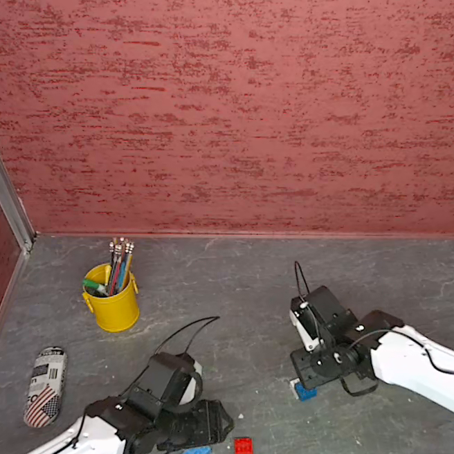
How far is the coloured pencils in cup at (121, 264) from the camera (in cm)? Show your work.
Edges: (121, 237), (121, 290)
Actual span ≈ 10.9 cm
Apparent span = 290 − 237 = 53 px
Focal length ≈ 500 px
Depth = focal length × actual span / apparent span = 500 × 10.9 / 53 = 102.8 cm
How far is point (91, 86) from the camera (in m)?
0.964
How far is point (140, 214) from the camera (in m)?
1.216
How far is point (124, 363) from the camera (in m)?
1.009
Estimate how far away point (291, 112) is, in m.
0.991
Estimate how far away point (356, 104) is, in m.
0.986
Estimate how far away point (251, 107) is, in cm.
98.9
